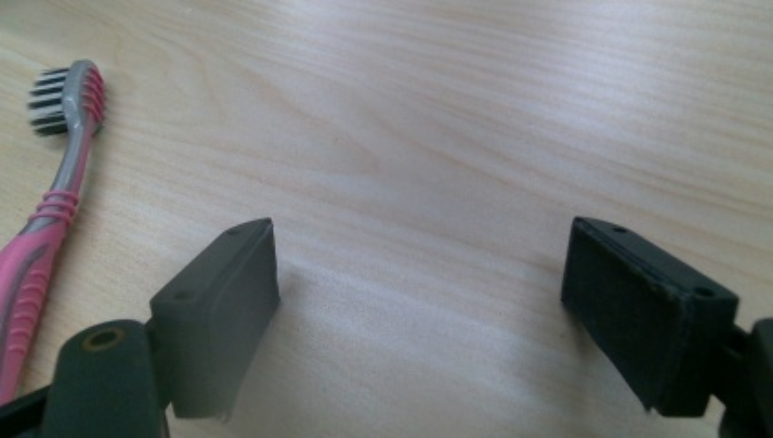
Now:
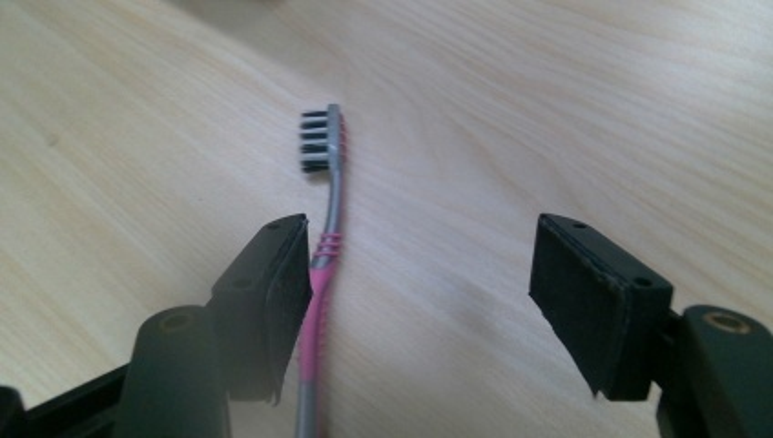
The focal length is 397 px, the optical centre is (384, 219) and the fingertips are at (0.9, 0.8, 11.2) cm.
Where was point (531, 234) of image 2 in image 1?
[330, 162]
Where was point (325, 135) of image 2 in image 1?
[61, 89]
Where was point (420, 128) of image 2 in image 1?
[199, 78]
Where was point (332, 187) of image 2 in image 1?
[69, 143]
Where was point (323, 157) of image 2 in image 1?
[58, 113]
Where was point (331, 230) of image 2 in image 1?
[59, 189]
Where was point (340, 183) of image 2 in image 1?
[83, 139]
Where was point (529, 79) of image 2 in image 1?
[325, 18]
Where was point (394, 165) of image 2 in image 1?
[165, 117]
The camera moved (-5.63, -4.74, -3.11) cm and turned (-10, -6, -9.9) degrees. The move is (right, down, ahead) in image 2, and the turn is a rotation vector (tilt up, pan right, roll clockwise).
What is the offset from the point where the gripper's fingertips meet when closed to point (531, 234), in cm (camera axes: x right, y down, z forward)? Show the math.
In image 1: (330, 162)
Lens distortion: small
With the camera's turn undone = (330, 162) rotated by (10, 6, 9.9) degrees = (387, 84)
Shift in y = 84 - 234 = -150 px
Pixels from centre = 84 - 219 = -135 px
Depth = (focal length * move down - pixels from centre * move ahead) / shift = (397 * (-4.74) - (-135) * (-3.11)) / (-150) = (-1881.78 - 419.85) / (-150) = -2301.63 / (-150) = 15.3 cm
Right of the camera = (x - centre x) * depth / focal length = (531 - 384) * 15.3 / 397 = 5.7 cm
Down from the camera = (y - centre y) * depth / focal length = (234 - 219) * 15.3 / 397 = 0.6 cm
Offset = (right, down, depth) - fingertips = (5.7, 0.6, 15.3) - (0.9, 0.8, 11.2) = (4.8, -0.2, 4.1) cm
Between the fingers? no
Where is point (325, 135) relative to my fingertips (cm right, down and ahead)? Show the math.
In image 1: (61, 89)
Lens distortion: small
With the camera's turn undone = (61, 89) rotated by (10, 6, 9.9) degrees = (134, -32)
Shift in x = 134 - 325 = -191 px
Pixels from centre = 134 - 384 = -250 px
Depth = (focal length * move right - pixels from centre * move ahead) / shift = (397 * (-5.63) - (-250) * (-3.11)) / (-191) = (-2235.11 - 777.5) / (-191) = -3012.61 / (-191) = 15.8 cm
Right of the camera = (x - centre x) * depth / focal length = (325 - 384) * 15.8 / 397 = -2.3 cm
Down from the camera = (y - centre y) * depth / focal length = (135 - 219) * 15.8 / 397 = -3.3 cm
Offset = (right, down, depth) - fingertips = (-2.3, -3.3, 15.8) - (0.9, 0.8, 11.2) = (-3.2, -4.1, 4.6) cm
Between the fingers? no
